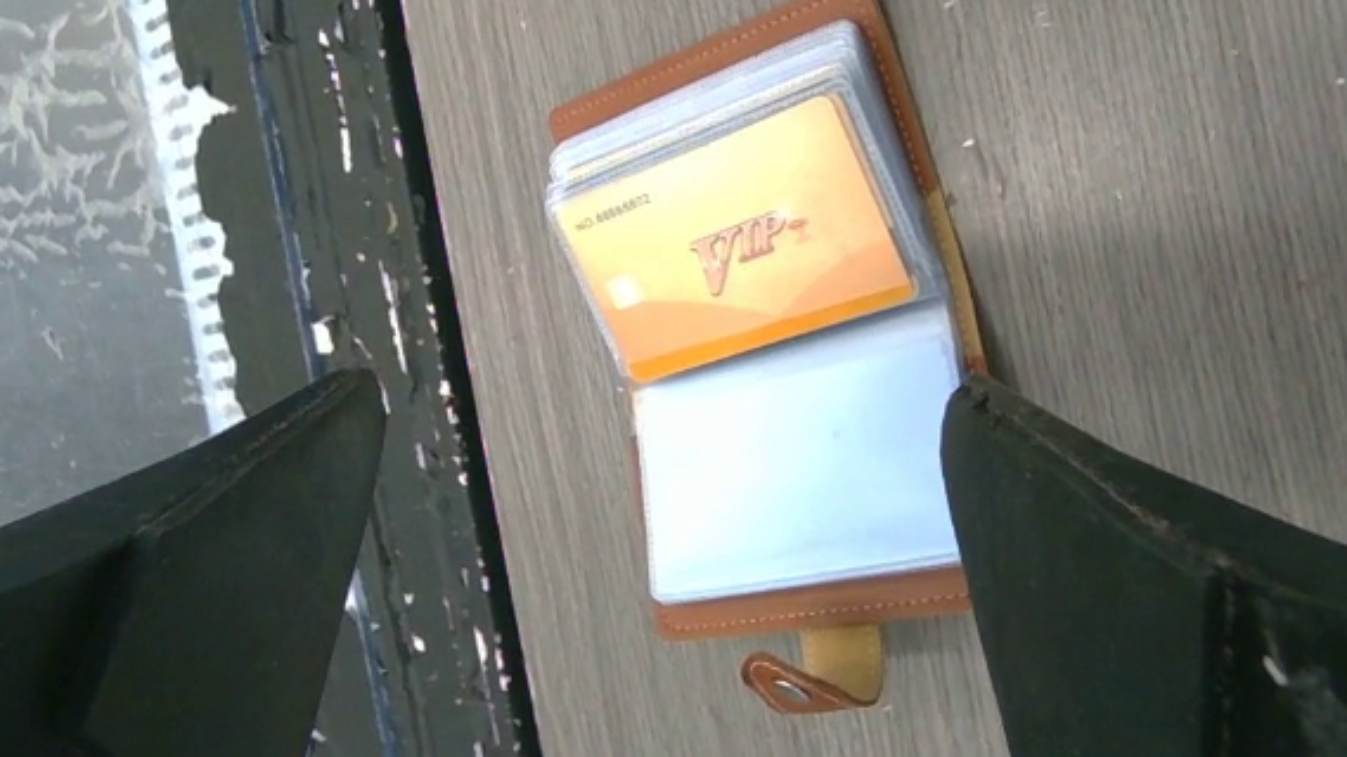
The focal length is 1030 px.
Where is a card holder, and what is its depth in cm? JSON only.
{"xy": [801, 545], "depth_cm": 25.3}
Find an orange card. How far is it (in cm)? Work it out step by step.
Pixel: (739, 254)
Endpoints: (695, 150), (771, 341)
Size in the image = sqrt((771 - 695)^2 + (341 - 150)^2) = 206 px
Physical size: about 5.3 cm
Depth = focal length * physical size / size in the image = 1030 * 5.3 / 206 = 26.5 cm
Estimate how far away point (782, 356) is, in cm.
26.9
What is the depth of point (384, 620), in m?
0.366
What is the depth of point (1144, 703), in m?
0.086
